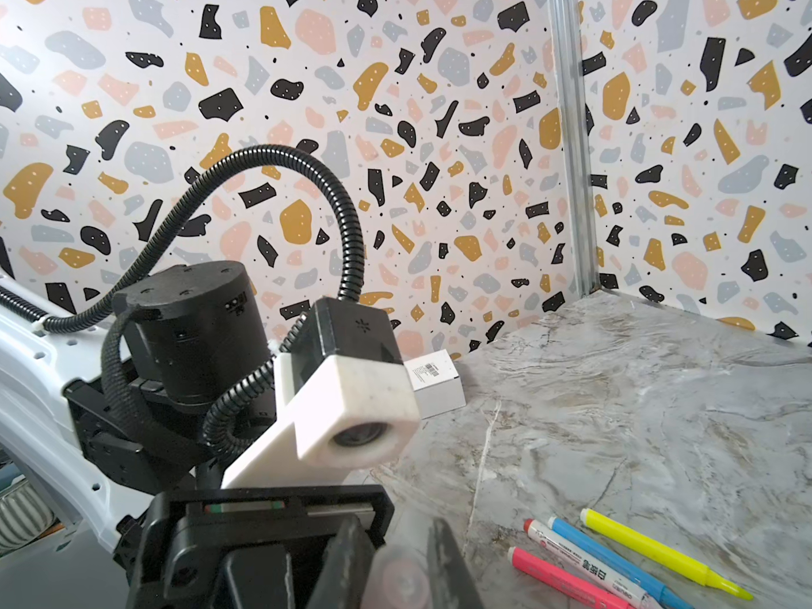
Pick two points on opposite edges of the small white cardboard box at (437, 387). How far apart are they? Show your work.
True size ≈ 9.1 cm
Endpoints: (427, 354), (445, 411)
Size in the image = √((445 - 427)² + (411 - 354)²) = 60 px
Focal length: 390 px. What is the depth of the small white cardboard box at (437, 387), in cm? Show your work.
Distance = focal length × true size / size in the image = 390 × 9.1 / 60 = 59.1 cm
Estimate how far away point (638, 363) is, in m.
0.558
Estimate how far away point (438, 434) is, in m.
0.550
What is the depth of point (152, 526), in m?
0.132
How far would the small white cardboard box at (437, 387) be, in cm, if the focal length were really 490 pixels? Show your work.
Distance = focal length × true size / size in the image = 490 × 9.1 / 60 = 74.3 cm
